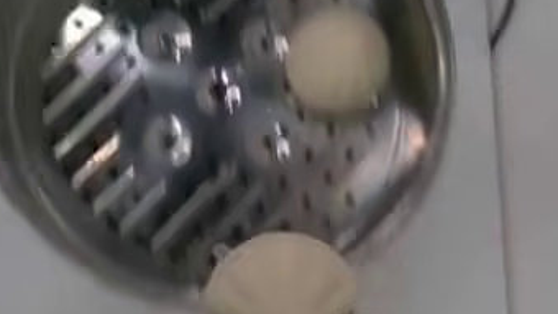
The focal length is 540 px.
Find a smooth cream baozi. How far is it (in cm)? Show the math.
Pixel: (281, 293)
Edge pixels: (208, 312), (355, 305)
Span in pixels = sqrt((355 - 208)^2 + (312 - 305)^2) = 147 px
True span: about 6.6 cm
Depth = focal length * true span / span in pixels = 540 * 6.6 / 147 = 24.2 cm
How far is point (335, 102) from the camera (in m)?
0.379
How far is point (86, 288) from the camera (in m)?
0.513
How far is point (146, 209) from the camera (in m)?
0.381
